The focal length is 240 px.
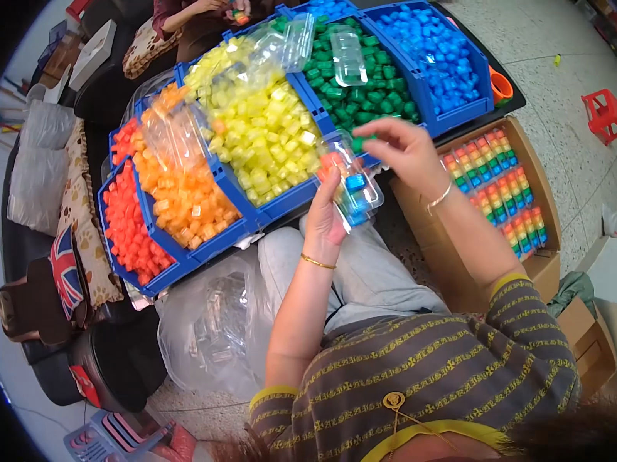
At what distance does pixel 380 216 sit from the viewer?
88.6cm

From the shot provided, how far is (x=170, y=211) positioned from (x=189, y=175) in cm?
9.0

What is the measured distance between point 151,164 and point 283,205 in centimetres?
30.6

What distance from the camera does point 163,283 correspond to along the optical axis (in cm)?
50.8

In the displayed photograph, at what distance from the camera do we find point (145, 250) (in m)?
0.461

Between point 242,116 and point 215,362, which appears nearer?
point 242,116

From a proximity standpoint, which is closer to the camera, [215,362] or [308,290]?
[308,290]

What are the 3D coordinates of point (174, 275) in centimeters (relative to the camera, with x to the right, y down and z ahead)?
(-32.8, 10.5, 50.0)

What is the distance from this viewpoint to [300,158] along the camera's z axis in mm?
421

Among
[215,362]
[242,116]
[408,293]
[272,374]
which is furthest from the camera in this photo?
[215,362]

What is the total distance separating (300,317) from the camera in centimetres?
34.5

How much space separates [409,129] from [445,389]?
297 millimetres

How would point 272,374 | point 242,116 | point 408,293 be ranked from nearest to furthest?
point 272,374, point 242,116, point 408,293

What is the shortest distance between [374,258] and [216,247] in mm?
330

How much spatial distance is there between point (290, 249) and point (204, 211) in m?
0.191

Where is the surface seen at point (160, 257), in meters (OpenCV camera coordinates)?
(-0.358, 0.062, 0.484)

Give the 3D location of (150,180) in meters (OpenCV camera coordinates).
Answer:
(-0.341, -0.105, 0.414)

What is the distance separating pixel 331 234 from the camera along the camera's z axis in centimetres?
35.6

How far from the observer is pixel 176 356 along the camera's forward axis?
2.294ft

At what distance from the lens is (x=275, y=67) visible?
345mm

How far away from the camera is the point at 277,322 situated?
1.204 ft

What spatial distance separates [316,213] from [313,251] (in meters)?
0.058

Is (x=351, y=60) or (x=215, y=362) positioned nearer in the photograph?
(x=351, y=60)
